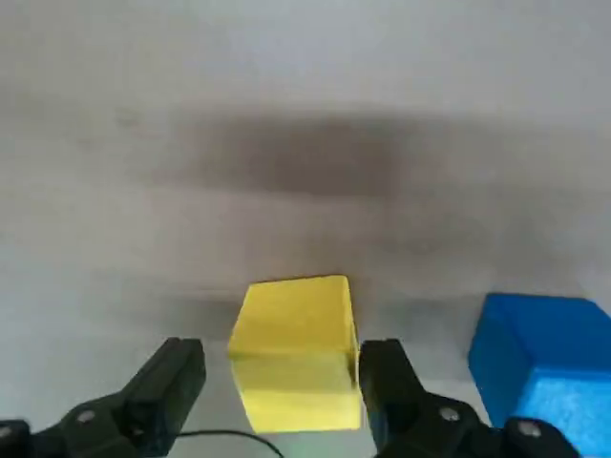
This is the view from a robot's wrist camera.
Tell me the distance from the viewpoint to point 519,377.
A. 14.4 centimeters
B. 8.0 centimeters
A.
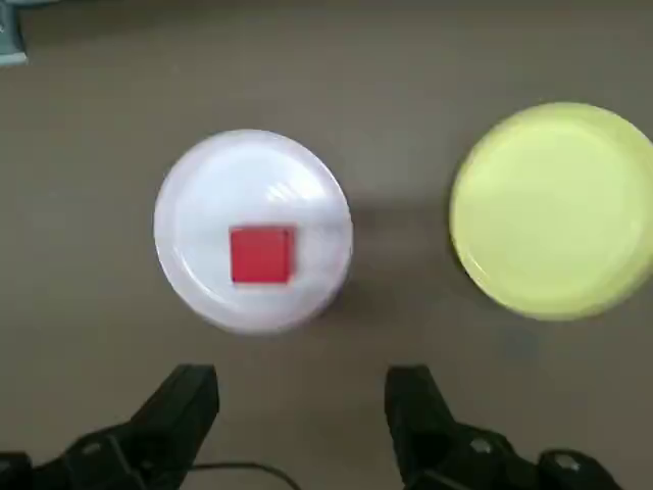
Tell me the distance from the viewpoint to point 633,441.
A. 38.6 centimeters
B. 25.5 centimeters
A.
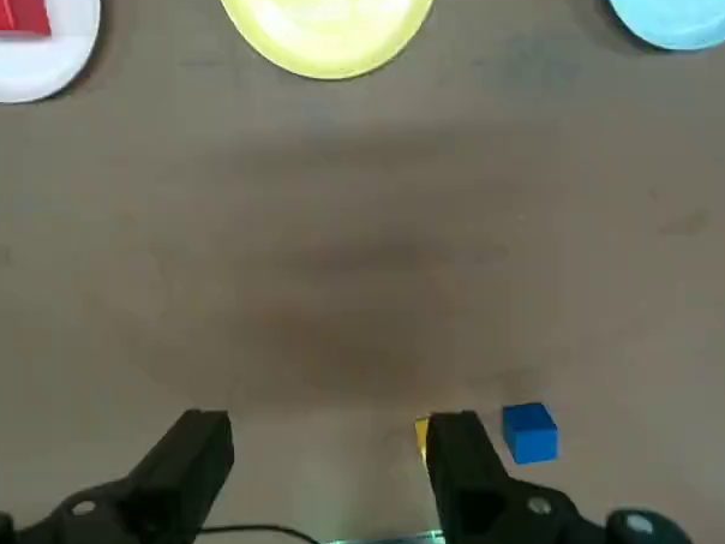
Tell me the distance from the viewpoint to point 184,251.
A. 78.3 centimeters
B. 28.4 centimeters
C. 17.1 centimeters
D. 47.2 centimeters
D.
